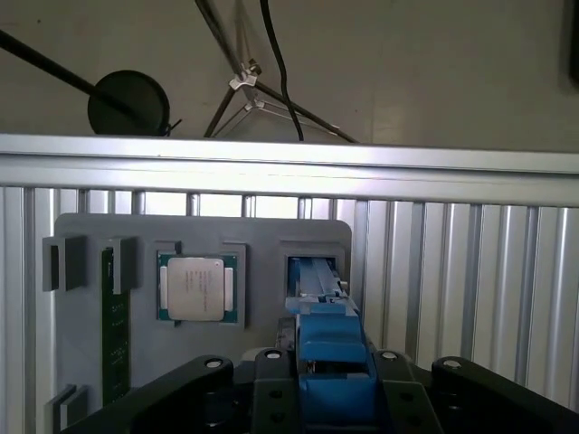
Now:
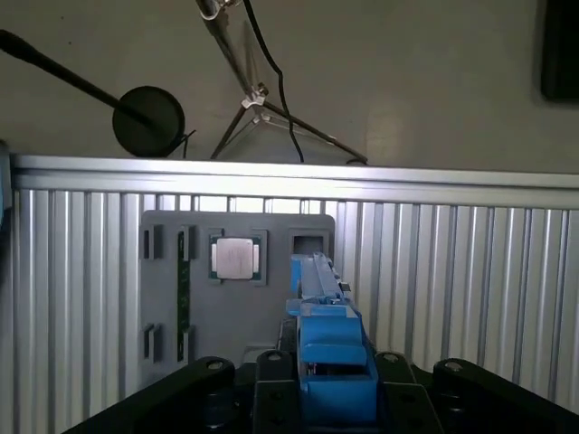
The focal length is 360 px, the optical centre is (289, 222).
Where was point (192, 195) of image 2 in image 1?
[134, 191]
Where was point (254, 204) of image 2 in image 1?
[228, 204]
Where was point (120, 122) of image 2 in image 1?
[96, 111]
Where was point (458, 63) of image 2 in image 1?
[477, 44]
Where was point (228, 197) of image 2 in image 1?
[189, 194]
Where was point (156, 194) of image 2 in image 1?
[80, 190]
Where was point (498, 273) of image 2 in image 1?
out of view
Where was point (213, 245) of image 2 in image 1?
[163, 268]
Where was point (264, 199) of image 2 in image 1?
[243, 196]
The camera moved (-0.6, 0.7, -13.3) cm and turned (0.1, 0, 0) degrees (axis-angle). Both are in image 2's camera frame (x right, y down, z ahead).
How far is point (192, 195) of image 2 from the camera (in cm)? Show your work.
In image 1: (134, 191)
Lens distortion: small
With the camera's turn undone = (134, 191) rotated by (-0.1, 0, 0) degrees = (134, 192)
Shift in x = 134 - 192 = -58 px
Pixels from centre = 134 - 289 = -155 px
Depth = (focal length * move right - pixels from centre * move ahead) / shift = (360 * (-0.6) - (-155) * (-13.3)) / (-58) = (-216 - 2061.5) / (-58) = -2277.5 / (-58) = 39.3 cm
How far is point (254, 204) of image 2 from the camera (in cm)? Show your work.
In image 1: (228, 204)
Lens distortion: small
With the camera's turn undone = (228, 204) rotated by (-0.1, 0, 0) degrees = (228, 205)
Shift in x = 228 - 254 = -26 px
Pixels from centre = 228 - 289 = -61 px
Depth = (focal length * move right - pixels from centre * move ahead) / shift = (360 * (-0.6) - (-61) * (-13.3)) / (-26) = (-216 - 811.3) / (-26) = -1027.3 / (-26) = 39.5 cm
